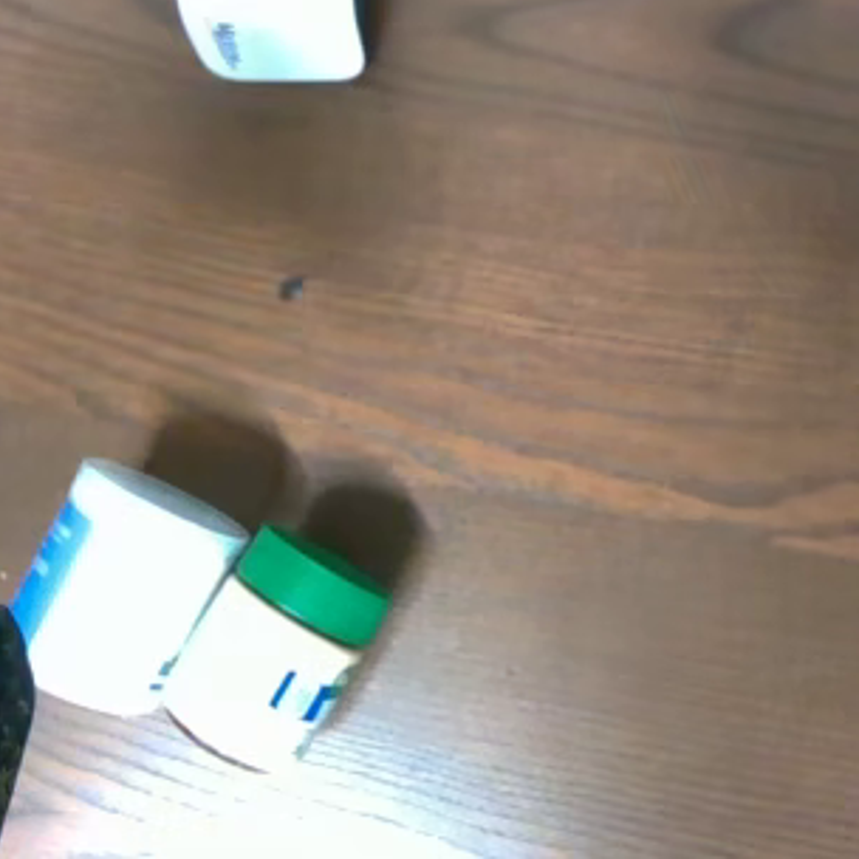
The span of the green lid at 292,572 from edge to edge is 32 millimetres.
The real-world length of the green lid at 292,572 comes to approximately 65 millimetres.
